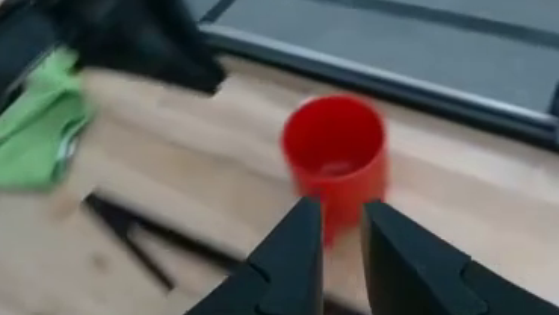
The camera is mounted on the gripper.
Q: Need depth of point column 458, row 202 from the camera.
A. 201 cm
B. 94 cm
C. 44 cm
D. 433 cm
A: C.
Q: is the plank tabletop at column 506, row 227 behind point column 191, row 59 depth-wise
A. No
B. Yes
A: B.
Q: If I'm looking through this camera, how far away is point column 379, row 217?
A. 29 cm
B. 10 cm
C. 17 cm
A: B.
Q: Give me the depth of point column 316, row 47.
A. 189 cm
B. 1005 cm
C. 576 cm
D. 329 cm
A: A.
